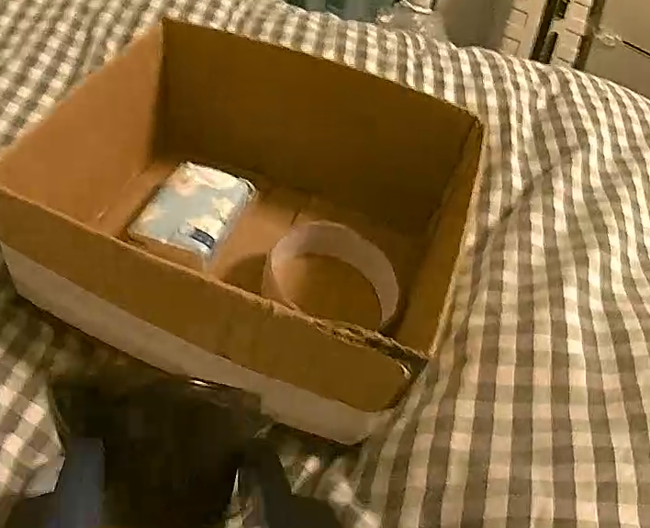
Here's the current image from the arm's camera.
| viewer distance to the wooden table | not in the image |
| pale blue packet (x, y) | x=194, y=208 |
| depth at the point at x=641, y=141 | 43 cm |
